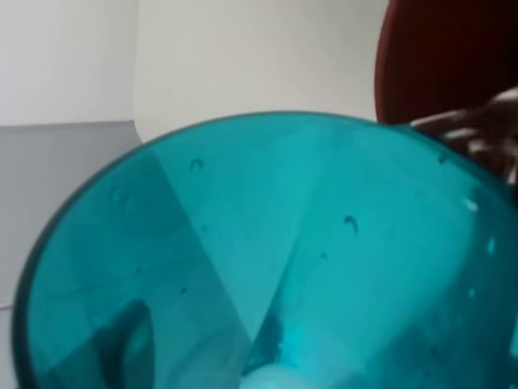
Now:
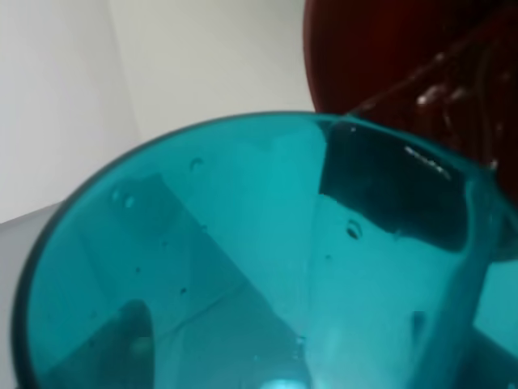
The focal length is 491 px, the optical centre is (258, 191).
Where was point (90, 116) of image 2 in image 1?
[87, 46]
